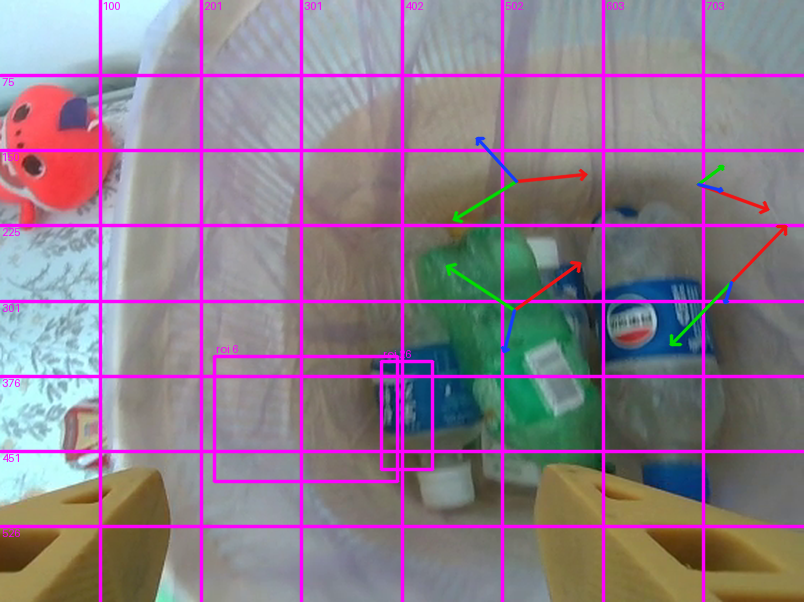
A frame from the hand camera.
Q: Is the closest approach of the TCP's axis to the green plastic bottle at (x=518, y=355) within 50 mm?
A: No.
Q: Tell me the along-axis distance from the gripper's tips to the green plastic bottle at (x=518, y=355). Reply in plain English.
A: In the pointing direction, the distance still to close between the jaws and the green plastic bottle at (x=518, y=355) is 159 mm.
